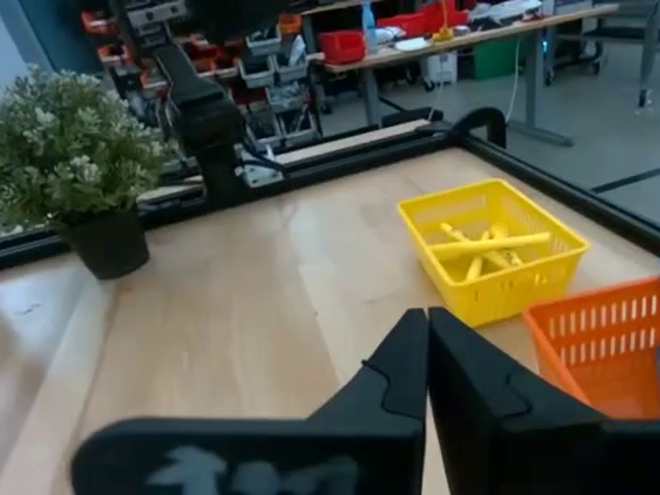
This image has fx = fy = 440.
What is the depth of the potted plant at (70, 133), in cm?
44.5
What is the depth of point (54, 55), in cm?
409.9
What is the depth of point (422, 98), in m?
4.27
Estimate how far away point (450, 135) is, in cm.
70.7
